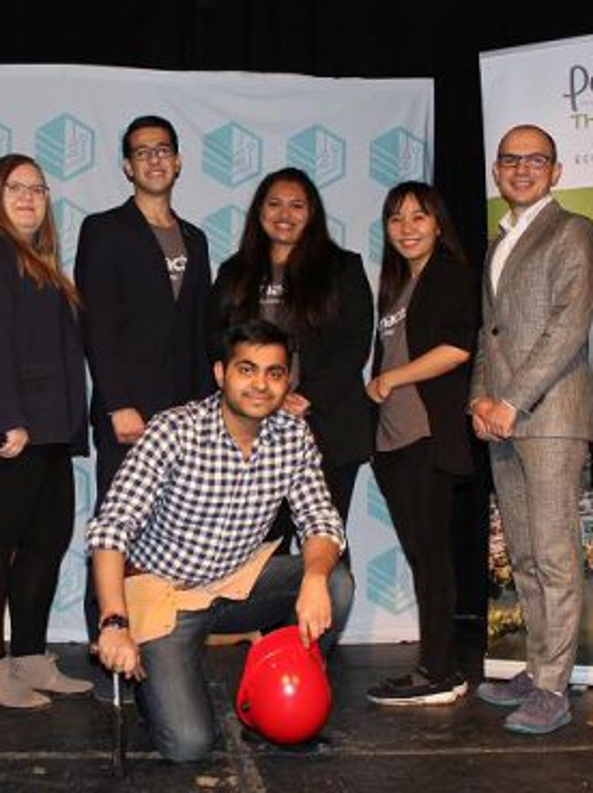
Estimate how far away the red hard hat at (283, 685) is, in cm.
305.7
